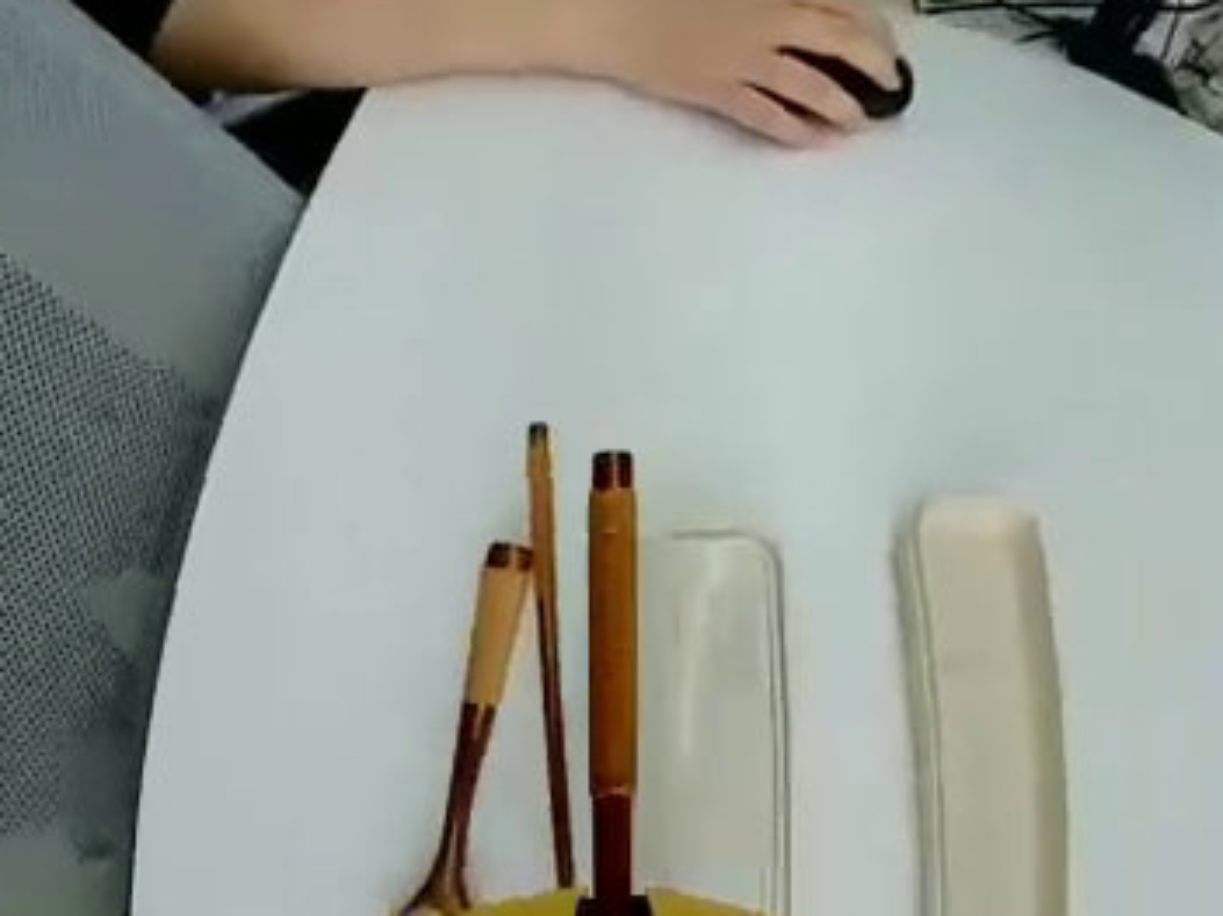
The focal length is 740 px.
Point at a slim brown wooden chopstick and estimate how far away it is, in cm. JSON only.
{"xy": [611, 517], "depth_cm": 13.2}
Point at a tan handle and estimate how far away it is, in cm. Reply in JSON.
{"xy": [503, 590], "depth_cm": 24.5}
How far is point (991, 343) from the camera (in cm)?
26.7
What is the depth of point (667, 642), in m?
0.245
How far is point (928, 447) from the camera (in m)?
0.258
